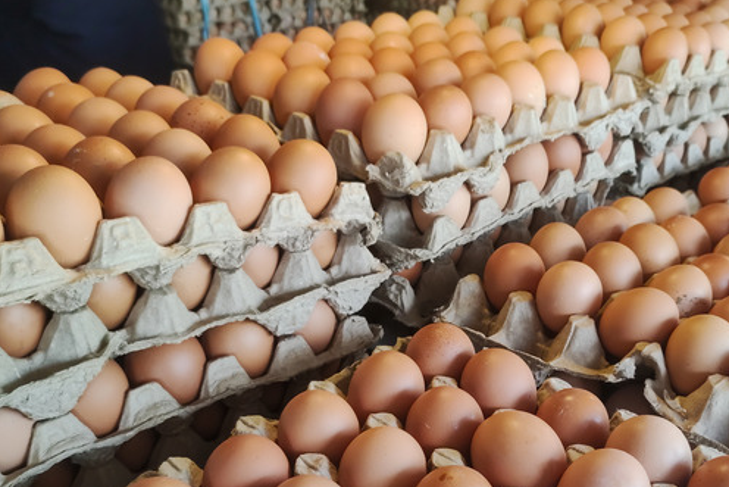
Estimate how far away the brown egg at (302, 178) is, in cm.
50.8
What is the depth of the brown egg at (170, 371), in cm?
49.2
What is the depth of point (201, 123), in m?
0.57
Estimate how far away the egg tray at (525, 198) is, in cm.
62.3
